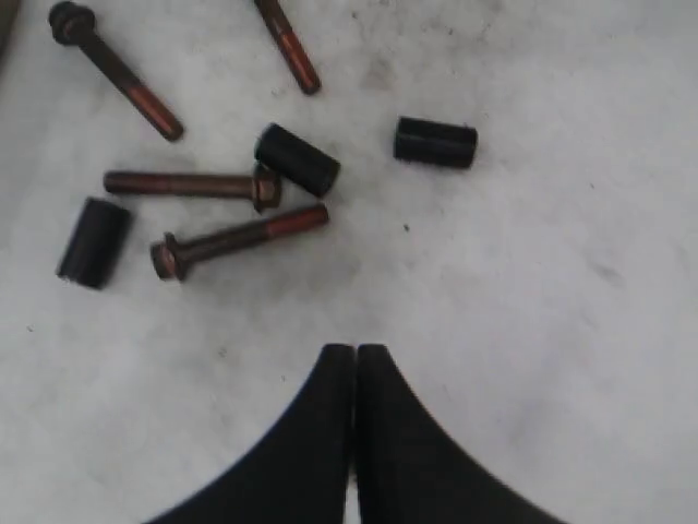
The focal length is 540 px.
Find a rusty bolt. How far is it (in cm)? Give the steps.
Pixel: (260, 188)
Opposite edges: (127, 171), (281, 191)
Apparent size = sqrt((281 - 127)^2 + (191 - 171)^2) = 155 px
True size ≈ 6.6 cm
Distance = focal length * true size / apparent size = 540 * 6.6 / 155 = 23.0 cm
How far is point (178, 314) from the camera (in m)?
0.228
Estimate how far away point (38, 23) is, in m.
0.250
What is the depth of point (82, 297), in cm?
22.9
